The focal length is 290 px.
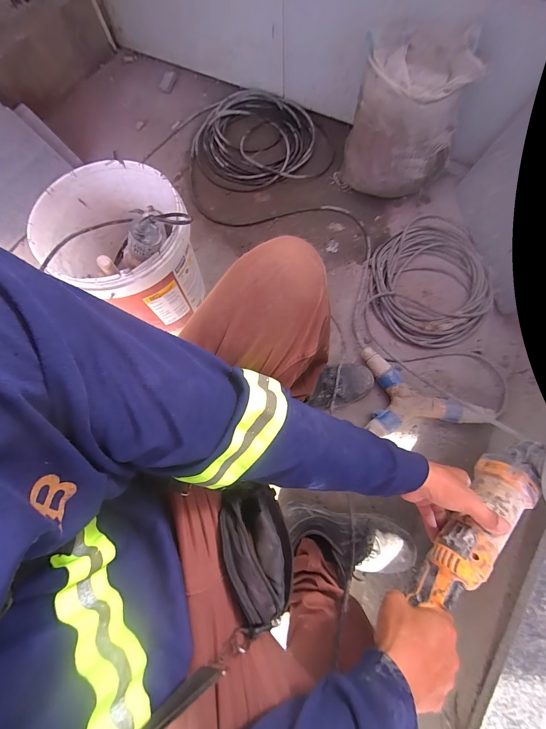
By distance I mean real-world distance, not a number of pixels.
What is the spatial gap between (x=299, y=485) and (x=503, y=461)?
0.335 m

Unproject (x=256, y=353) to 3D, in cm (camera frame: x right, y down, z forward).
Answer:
(-1.7, -1.1, 30.2)

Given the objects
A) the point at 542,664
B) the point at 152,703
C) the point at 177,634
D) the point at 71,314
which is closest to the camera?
the point at 71,314

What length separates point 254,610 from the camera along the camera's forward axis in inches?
12.35

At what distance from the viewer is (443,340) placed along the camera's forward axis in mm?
805

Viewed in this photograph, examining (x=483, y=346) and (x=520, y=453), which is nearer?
(x=520, y=453)

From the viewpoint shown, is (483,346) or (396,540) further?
(483,346)

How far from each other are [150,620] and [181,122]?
1432 mm

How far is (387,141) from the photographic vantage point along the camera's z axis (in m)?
0.821

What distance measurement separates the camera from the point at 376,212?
3.101 feet

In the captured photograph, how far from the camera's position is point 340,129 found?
108.6 centimetres

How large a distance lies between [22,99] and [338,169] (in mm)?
1079

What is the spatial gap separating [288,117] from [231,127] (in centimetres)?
21.4

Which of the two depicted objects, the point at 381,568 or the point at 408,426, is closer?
the point at 381,568

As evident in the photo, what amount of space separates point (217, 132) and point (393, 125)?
2.037 feet

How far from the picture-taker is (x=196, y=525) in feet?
1.036

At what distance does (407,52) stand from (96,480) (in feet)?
3.921

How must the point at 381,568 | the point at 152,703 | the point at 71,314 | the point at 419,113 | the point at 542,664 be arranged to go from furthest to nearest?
the point at 419,113 > the point at 381,568 > the point at 542,664 > the point at 152,703 > the point at 71,314

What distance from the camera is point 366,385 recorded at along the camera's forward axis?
2.370ft

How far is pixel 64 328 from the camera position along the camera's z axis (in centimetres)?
16.1

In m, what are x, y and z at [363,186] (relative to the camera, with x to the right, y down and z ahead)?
(0.292, -0.572, 0.934)

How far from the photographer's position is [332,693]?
28.5cm

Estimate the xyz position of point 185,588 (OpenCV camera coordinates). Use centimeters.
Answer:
(-8.9, 22.8, 29.6)
